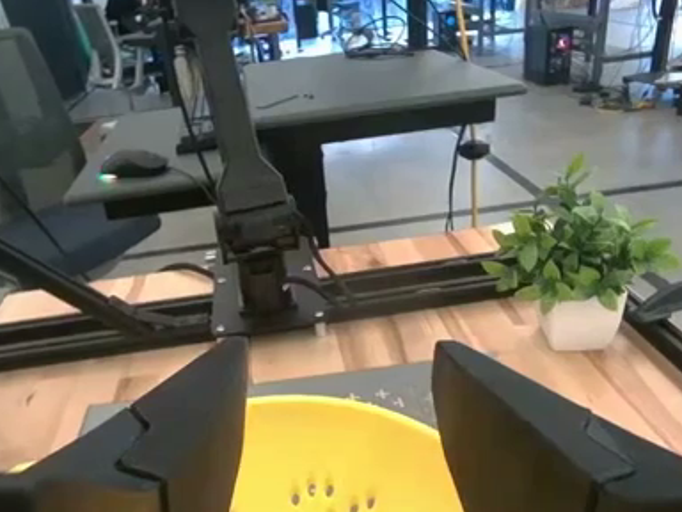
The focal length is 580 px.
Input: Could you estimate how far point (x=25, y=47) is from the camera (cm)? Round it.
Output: It's roughly 185 centimetres from the lens.
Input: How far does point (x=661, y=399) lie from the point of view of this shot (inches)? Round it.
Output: Roughly 20 inches from the viewpoint.
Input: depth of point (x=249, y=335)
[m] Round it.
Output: Roughly 0.62 metres from the viewpoint.
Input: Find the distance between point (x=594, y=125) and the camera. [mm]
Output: 4040 millimetres or so.
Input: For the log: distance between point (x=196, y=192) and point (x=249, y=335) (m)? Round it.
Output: Roughly 0.40 metres.
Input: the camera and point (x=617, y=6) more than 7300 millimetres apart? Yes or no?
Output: No.
